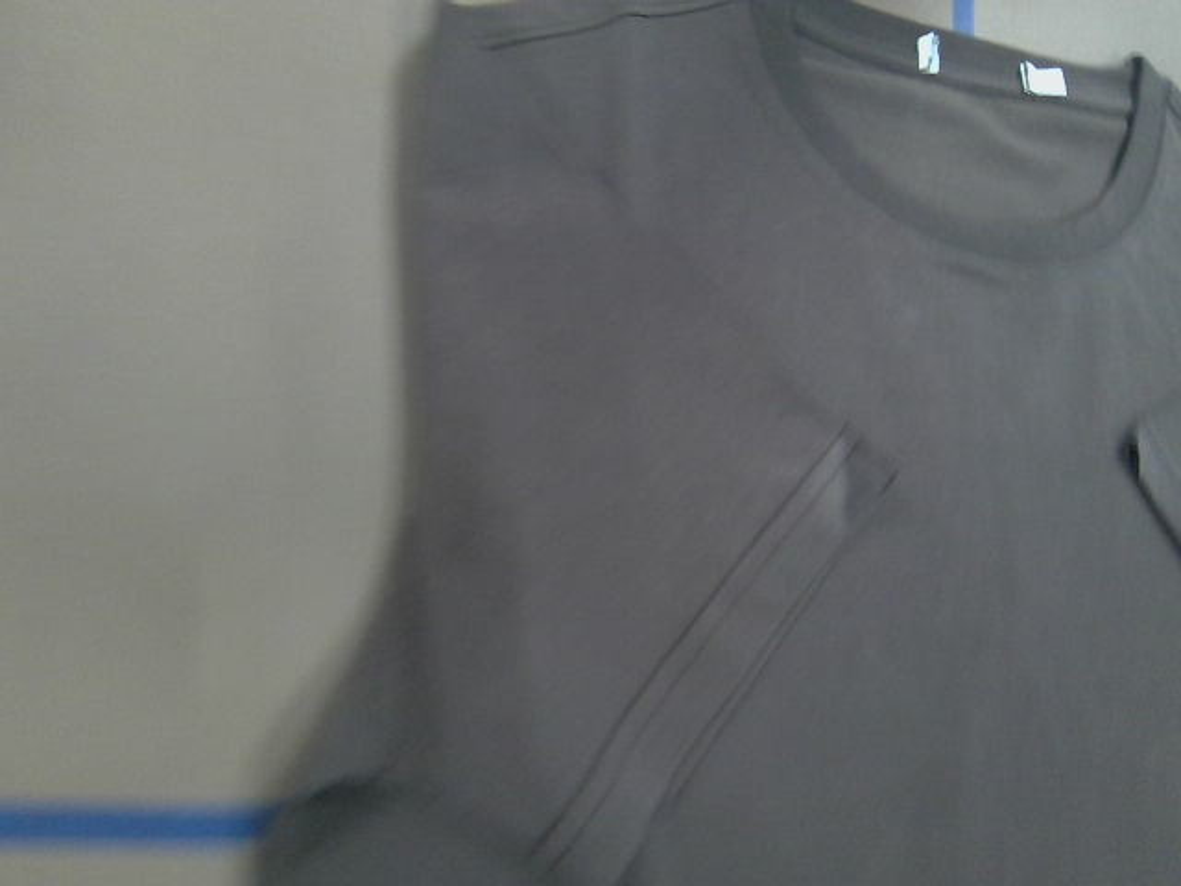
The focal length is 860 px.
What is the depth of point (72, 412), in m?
0.234
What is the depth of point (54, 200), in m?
0.245
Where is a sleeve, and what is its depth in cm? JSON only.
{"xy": [633, 499], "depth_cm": 27.1}
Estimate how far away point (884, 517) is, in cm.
29.4
